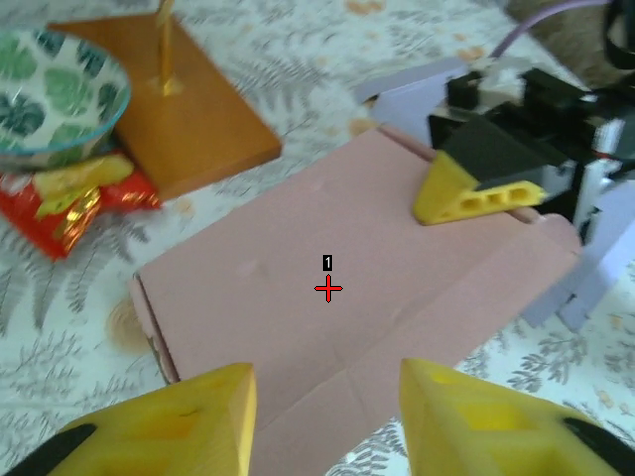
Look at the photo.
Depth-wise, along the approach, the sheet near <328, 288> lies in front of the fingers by 3.9 inches.
